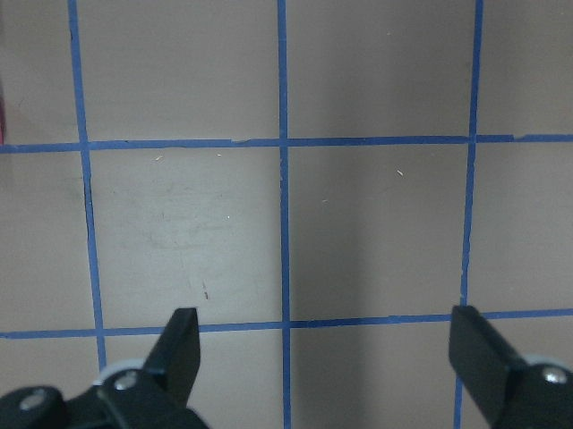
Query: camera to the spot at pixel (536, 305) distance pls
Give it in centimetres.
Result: 57.2 cm.
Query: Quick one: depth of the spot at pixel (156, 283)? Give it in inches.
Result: 21.0 in.
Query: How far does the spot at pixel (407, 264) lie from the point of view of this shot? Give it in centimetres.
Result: 55.0 cm.
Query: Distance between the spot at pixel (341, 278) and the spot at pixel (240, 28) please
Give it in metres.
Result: 0.333 m.
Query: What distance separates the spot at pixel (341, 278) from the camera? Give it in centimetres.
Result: 54.7 cm.
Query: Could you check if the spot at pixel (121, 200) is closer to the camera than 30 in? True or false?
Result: True.
